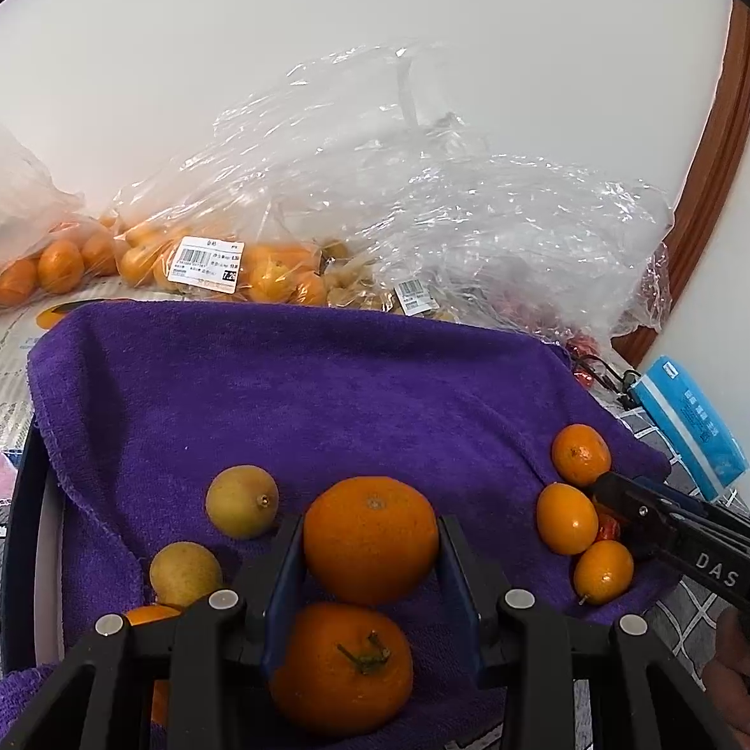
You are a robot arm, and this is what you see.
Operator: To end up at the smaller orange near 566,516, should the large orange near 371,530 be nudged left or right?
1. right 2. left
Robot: 1
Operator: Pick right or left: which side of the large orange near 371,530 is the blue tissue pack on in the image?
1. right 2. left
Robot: 1
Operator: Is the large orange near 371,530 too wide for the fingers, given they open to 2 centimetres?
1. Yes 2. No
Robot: 1
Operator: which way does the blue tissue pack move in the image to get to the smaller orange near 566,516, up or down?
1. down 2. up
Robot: 1
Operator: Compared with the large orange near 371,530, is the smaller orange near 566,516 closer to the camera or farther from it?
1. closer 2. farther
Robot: 2
